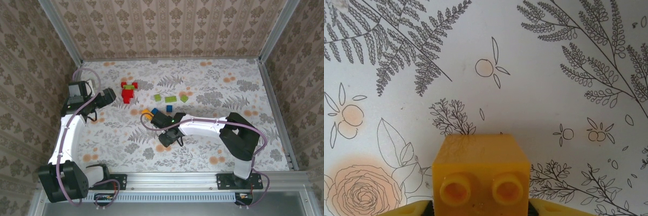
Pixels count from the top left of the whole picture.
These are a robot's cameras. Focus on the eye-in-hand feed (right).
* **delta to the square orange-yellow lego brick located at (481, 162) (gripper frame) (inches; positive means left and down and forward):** +0.0, -1.1, -0.2
